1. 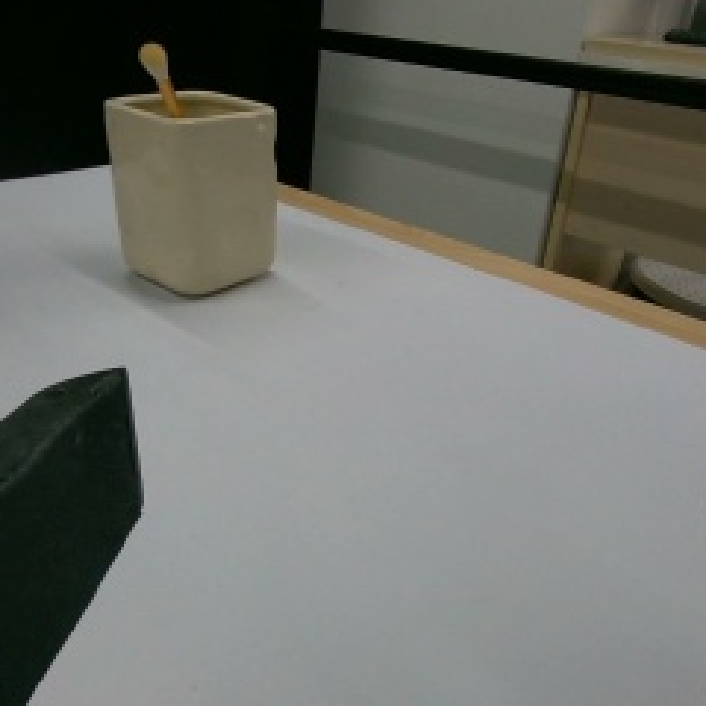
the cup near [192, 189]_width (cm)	9.7
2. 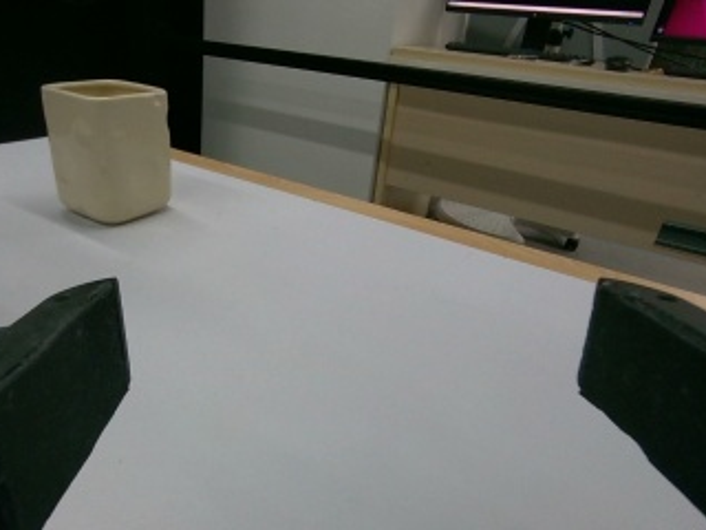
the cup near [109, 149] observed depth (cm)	37.9
